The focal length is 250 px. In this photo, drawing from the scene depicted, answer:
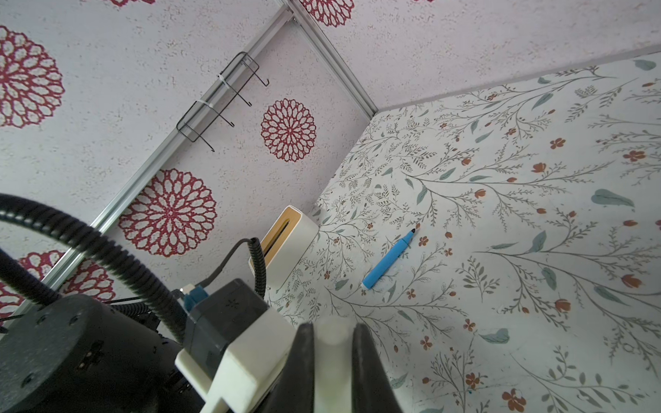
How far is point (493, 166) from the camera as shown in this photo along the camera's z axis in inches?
14.68

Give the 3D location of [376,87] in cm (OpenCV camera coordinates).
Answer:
(14.2, -34.1, 74.7)

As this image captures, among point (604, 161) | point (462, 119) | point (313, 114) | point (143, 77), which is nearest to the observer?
point (604, 161)

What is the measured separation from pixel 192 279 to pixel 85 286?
0.687 ft

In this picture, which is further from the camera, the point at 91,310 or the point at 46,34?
the point at 46,34

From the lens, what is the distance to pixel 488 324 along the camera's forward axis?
272mm

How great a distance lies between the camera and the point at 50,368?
0.129 meters

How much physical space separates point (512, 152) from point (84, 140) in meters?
0.813

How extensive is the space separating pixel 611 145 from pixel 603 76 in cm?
12.3

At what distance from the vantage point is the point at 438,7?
0.458 m

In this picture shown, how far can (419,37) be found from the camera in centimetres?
53.1

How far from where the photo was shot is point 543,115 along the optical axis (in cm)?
36.0

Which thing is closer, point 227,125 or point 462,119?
point 462,119

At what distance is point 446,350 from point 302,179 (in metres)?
0.590

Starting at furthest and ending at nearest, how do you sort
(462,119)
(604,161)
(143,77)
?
1. (143,77)
2. (462,119)
3. (604,161)

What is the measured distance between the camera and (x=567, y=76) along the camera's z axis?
365mm

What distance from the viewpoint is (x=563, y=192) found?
287 millimetres

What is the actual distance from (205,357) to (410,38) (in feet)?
2.113

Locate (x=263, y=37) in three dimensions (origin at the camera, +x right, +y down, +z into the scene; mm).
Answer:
(-173, -412, 634)

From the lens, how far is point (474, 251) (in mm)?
325

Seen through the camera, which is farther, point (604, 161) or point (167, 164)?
point (167, 164)

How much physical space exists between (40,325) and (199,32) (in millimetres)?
653

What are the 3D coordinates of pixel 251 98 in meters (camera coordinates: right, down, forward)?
(-0.213, -0.276, 0.672)
